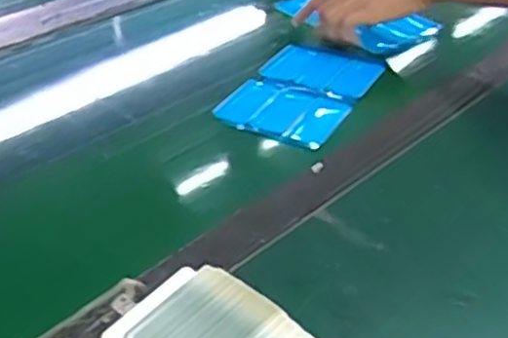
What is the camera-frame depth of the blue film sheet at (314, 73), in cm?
76.2
